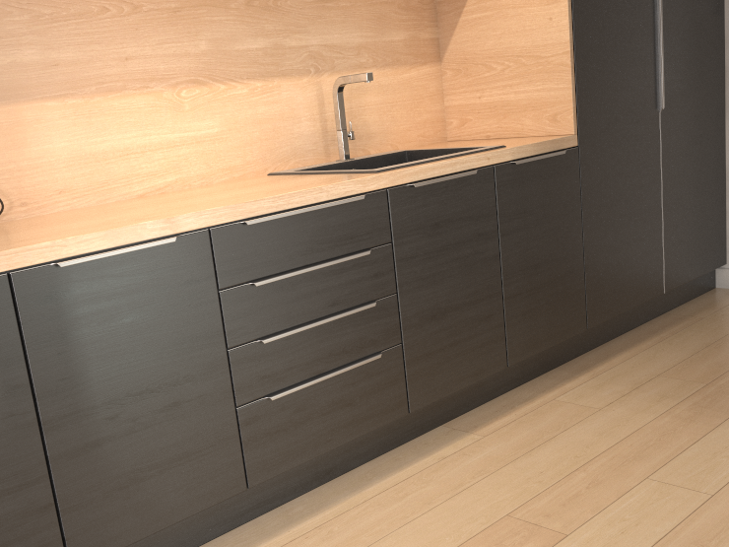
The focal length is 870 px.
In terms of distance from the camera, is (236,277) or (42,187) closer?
(236,277)

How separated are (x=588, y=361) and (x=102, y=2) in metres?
2.11

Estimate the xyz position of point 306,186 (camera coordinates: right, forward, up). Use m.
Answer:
(-0.16, 2.38, 0.23)

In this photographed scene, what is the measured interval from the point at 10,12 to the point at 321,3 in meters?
1.12

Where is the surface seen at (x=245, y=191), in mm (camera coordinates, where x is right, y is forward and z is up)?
(-331, 2434, 227)

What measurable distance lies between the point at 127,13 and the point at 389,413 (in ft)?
4.61

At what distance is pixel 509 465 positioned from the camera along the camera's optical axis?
2496mm

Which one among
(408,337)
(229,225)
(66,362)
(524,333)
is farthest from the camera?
(524,333)

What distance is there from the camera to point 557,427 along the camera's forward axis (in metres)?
2.74

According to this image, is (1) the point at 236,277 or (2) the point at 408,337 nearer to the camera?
(1) the point at 236,277

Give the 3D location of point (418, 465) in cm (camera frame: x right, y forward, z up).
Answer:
(16, 256, -57)

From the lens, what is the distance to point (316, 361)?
2.38m

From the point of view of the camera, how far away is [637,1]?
134 inches

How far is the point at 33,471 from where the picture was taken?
183 cm

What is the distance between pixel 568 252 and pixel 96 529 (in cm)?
196

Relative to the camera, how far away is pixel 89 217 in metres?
2.22

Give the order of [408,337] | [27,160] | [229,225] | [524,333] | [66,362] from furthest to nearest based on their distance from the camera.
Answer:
[524,333], [408,337], [27,160], [229,225], [66,362]

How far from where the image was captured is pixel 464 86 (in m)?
3.48

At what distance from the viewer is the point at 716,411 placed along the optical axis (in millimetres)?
2731

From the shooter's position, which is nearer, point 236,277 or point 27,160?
point 236,277

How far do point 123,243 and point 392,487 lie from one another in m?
1.03

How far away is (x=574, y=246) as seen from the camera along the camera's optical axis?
3.23 metres

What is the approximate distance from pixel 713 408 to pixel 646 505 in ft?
2.30
